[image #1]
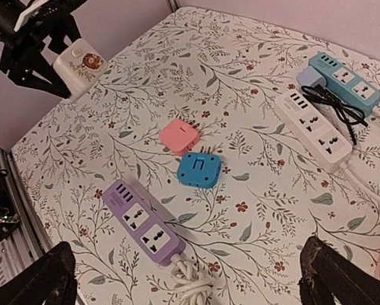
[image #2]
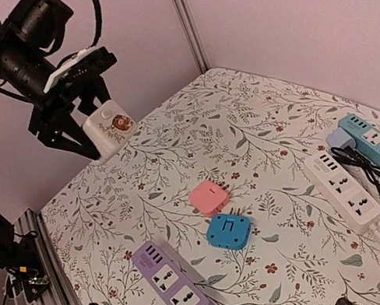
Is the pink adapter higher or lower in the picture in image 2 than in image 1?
lower
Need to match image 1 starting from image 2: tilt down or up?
down
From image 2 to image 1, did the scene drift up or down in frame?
up
